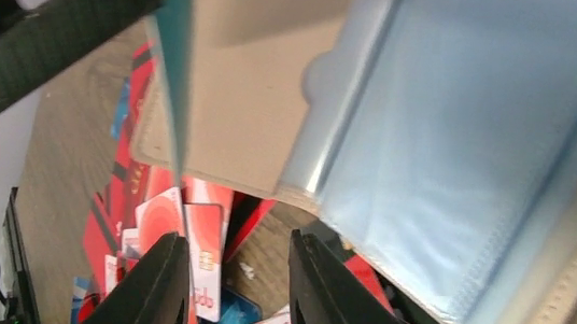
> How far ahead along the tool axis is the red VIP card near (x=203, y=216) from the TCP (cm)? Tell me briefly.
Estimated 9.9cm.
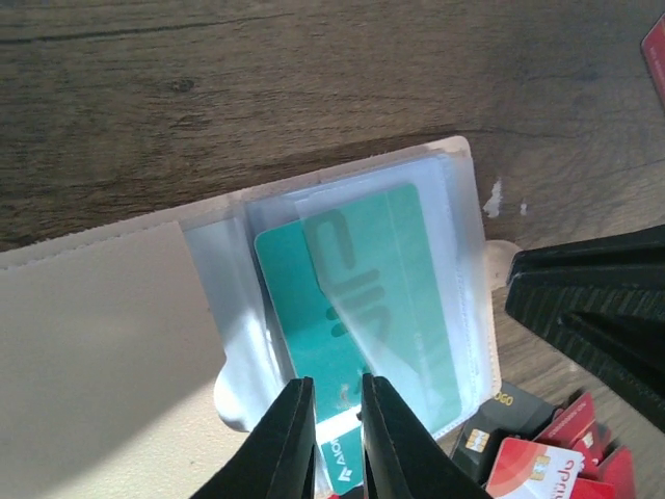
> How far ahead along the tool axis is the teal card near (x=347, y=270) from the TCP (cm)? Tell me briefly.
Estimated 3.3cm.
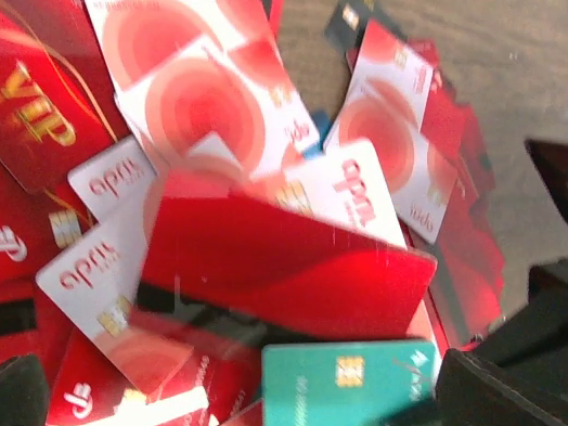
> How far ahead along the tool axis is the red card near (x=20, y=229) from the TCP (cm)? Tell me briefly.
Estimated 5.0cm.
